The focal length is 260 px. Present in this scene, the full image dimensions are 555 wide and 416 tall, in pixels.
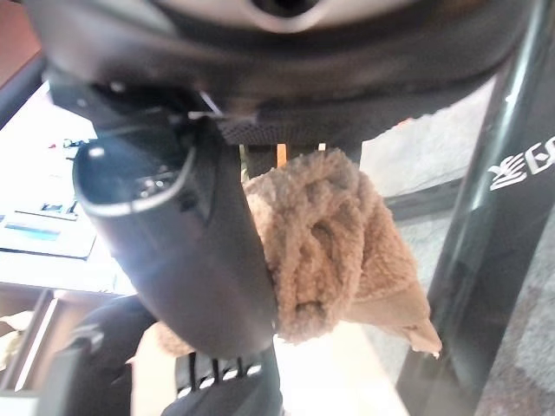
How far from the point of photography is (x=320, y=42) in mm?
43

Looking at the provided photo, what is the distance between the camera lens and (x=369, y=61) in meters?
0.045

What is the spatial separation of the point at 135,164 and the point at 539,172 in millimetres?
256

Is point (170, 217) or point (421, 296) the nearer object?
point (170, 217)

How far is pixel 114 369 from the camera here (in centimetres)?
13.8

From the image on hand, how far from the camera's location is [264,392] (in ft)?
0.517

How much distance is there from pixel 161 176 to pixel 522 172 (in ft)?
0.837

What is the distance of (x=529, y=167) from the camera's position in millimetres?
192

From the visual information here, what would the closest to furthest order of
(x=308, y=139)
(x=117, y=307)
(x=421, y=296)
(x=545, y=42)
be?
(x=308, y=139) < (x=421, y=296) < (x=117, y=307) < (x=545, y=42)

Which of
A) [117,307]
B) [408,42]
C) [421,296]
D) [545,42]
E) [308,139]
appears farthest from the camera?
[545,42]

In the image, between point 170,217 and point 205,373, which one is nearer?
point 170,217

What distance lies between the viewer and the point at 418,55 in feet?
0.144

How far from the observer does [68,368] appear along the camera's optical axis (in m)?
0.119

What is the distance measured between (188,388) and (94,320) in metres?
0.079

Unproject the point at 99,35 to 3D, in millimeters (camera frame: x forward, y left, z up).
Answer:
(41, 29, 29)

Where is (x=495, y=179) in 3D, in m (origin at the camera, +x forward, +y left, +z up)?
(0.213, -0.178, 0.030)

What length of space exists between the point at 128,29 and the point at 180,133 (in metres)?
0.017

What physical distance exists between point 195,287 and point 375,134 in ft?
0.192

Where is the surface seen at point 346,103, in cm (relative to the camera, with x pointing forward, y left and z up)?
(5.3, -1.4, 2.3)

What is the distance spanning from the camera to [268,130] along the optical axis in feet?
0.208

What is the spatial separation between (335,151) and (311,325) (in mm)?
50

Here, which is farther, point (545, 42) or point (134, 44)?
point (545, 42)

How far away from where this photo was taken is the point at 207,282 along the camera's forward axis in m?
0.064
